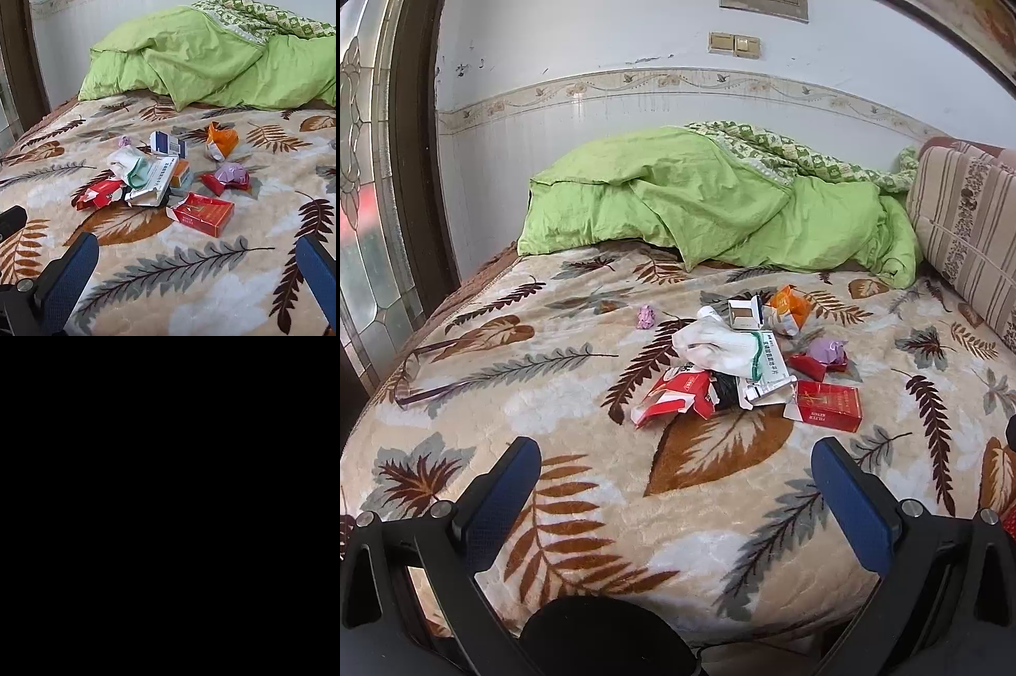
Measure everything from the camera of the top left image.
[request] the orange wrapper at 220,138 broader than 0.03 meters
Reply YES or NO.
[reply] YES
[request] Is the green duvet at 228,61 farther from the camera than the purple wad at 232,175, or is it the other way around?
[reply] That's the green duvet.
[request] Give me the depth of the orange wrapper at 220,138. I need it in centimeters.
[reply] Its depth is about 46.9 centimeters.
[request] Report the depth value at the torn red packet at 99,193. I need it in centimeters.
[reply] About 34.1 centimeters.
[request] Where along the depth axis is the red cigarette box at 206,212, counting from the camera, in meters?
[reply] 0.342 meters or so.
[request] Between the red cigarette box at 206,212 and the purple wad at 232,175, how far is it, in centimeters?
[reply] Looks like 9.1 centimeters.
